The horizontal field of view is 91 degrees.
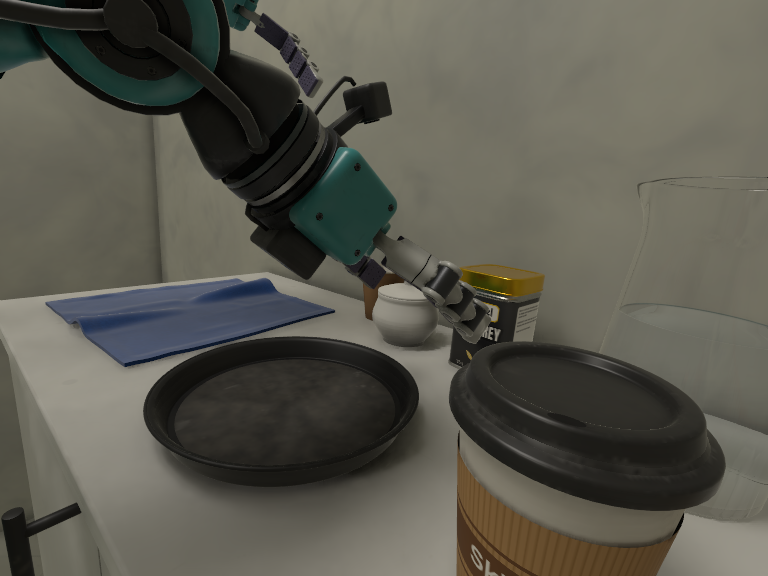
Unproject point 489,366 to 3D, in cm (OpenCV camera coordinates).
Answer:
(4.2, 3.1, 15.1)

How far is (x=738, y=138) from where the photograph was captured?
13.98 inches

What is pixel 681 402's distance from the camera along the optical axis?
128 millimetres

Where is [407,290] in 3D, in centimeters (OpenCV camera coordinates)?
(3.0, 0.3, 48.0)

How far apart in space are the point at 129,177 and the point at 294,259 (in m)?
1.265

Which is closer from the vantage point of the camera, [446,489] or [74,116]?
[446,489]

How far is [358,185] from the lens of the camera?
207 millimetres

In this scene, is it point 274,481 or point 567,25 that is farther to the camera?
point 567,25

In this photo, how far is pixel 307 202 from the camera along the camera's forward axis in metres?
0.196

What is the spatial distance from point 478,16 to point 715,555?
58.7cm

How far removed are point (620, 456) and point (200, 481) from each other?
24.1 centimetres

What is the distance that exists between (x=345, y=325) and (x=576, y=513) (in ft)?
1.511

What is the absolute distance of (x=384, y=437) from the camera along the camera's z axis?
261 mm

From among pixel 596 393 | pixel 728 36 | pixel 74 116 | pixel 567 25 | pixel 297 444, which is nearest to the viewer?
pixel 596 393

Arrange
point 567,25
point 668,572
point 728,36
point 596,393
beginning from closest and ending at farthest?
point 596,393 < point 668,572 < point 728,36 < point 567,25

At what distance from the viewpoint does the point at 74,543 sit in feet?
1.178

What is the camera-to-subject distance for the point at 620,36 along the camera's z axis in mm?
403

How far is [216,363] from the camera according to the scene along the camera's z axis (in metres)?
0.377

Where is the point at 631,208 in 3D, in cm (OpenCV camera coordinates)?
(27.2, -8.7, 41.6)

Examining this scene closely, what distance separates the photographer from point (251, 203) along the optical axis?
0.692 ft

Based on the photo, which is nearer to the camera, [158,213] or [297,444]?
[297,444]

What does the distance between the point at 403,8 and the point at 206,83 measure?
0.553 m

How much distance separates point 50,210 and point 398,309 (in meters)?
1.154
